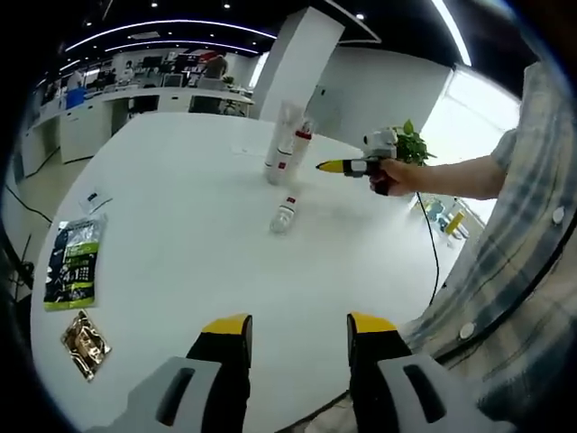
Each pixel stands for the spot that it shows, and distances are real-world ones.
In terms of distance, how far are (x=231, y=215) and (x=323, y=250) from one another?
16.5cm

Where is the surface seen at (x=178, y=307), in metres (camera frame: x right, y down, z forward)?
(-0.127, 0.085, 0.164)

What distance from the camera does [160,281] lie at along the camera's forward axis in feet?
0.568

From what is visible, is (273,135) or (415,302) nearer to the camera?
(415,302)

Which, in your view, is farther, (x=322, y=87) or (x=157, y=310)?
(x=322, y=87)

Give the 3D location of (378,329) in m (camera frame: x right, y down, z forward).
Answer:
(0.042, 0.053, 0.083)

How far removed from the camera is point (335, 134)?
9.554 feet

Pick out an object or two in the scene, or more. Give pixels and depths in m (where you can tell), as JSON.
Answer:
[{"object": "smooth white table", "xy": [180, 234], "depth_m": 0.234}, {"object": "small clear bottle", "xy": [283, 216]}, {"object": "red band", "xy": [304, 135]}, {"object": "plaid sleeve", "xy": [508, 149]}, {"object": "flat green-and-black packet", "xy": [76, 263]}, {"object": "crinkled gold foil packet", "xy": [85, 343]}]

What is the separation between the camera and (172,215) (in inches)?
9.95

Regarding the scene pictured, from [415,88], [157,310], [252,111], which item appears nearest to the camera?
[157,310]

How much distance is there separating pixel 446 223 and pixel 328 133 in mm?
2782

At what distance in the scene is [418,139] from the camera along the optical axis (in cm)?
84.7

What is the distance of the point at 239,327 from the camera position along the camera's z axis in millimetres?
87

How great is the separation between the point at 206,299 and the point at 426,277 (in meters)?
0.470

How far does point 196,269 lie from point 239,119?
3.063 feet

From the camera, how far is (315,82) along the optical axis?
2.259 meters

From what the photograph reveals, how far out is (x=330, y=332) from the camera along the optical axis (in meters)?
0.209

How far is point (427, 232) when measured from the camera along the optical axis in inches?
24.78
